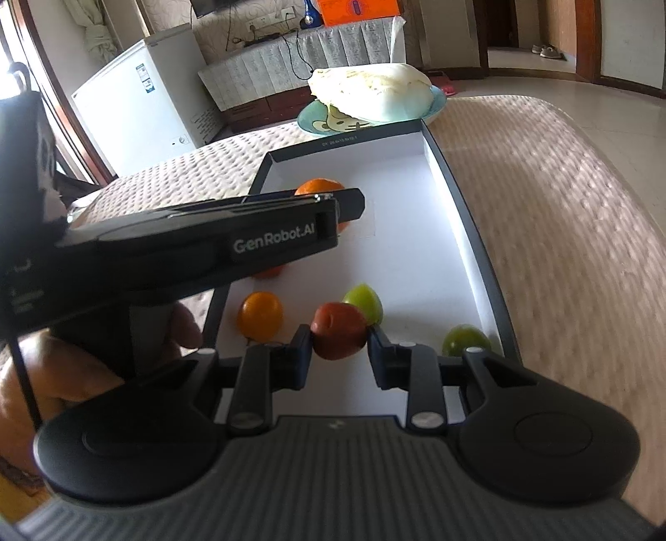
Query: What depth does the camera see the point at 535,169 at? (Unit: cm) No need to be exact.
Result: 26 centimeters.
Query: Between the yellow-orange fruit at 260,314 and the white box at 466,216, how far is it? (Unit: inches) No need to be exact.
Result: 6 inches.
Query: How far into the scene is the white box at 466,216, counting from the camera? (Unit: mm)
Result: 189 millimeters.
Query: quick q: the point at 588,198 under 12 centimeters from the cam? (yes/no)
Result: No.
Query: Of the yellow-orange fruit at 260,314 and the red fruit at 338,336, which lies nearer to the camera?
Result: The red fruit.
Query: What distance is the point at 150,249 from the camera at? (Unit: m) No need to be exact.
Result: 0.07 meters.
